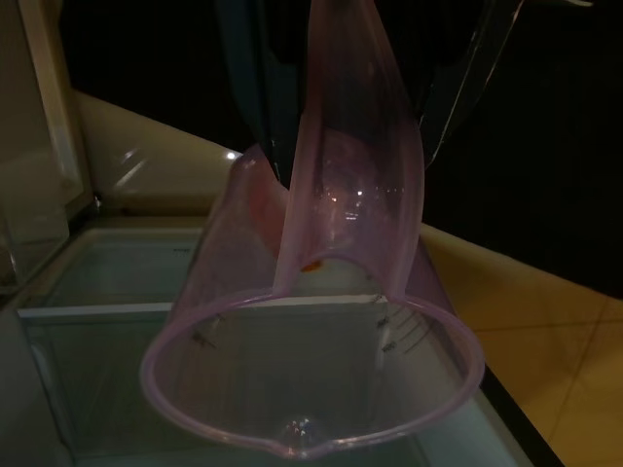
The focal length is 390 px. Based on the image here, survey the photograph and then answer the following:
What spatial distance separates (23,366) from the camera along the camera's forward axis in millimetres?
421

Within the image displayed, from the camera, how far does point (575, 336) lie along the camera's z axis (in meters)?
1.005

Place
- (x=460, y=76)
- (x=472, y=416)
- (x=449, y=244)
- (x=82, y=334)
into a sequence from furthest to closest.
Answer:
(x=449, y=244) → (x=82, y=334) → (x=472, y=416) → (x=460, y=76)

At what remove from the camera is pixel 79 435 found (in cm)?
50.5

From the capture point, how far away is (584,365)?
1.053 meters

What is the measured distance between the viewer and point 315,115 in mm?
75

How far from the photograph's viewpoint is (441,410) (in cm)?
11.3

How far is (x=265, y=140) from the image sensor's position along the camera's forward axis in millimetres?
72

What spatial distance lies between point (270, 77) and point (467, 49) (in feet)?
0.106

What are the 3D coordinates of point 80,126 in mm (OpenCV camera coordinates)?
(-375, -185, 613)

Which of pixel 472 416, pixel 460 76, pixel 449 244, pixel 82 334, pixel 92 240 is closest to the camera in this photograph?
pixel 460 76

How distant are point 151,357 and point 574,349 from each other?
1228mm

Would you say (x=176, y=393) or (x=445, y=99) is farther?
(x=176, y=393)

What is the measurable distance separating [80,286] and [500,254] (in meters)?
0.819

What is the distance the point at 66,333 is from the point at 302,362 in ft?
1.370

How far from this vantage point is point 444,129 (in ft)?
0.236

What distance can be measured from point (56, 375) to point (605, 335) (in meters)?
1.237

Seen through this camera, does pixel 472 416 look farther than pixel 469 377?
Yes

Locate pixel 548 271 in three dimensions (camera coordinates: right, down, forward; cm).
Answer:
(56.4, 7.4, 90.1)

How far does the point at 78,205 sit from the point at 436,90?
25.42 inches

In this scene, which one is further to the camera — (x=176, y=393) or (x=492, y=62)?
(x=176, y=393)

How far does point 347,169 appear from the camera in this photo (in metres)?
0.078

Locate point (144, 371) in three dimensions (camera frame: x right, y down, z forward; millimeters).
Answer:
(-43, 33, 97)
